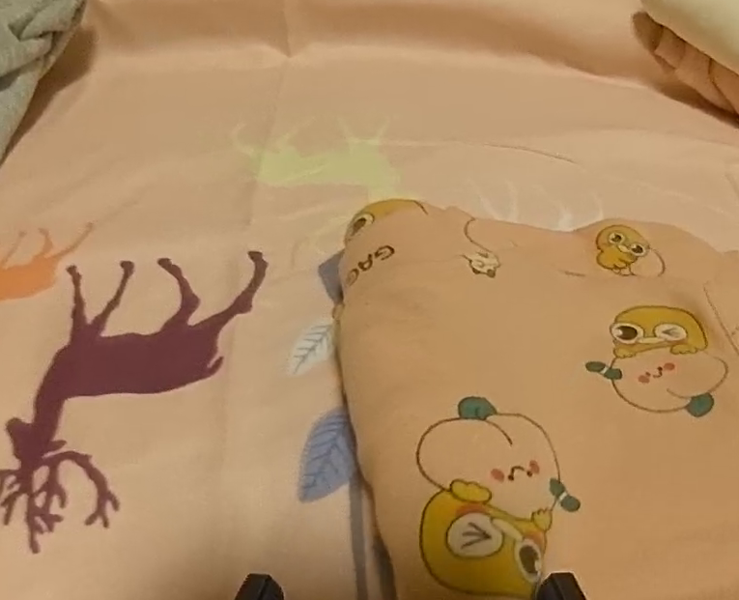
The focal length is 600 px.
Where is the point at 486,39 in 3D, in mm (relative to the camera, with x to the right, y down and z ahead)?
(71, -175, 363)

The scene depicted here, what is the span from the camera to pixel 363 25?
0.362 m

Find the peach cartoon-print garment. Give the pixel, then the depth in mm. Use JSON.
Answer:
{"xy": [623, 431], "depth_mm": 149}

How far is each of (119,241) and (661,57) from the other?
0.351 meters

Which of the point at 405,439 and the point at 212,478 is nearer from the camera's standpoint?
the point at 405,439

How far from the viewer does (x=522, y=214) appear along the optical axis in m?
0.251

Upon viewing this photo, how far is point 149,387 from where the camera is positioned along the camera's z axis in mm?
185

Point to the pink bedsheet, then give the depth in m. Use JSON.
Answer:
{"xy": [188, 93], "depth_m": 0.336}

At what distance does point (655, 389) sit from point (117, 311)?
0.186 metres

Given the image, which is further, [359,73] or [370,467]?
[359,73]

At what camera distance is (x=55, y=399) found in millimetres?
182

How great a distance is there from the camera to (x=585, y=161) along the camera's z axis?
0.932ft

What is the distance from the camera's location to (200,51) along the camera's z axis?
1.209 feet

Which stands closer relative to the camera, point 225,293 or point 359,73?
point 225,293

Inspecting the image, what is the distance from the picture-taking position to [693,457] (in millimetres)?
141

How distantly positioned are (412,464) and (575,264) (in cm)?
10.9

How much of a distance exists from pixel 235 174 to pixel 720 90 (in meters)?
0.319

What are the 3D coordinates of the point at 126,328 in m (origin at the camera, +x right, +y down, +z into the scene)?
(-0.088, 0.007, 0.203)

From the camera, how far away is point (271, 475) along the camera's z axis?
0.163 metres
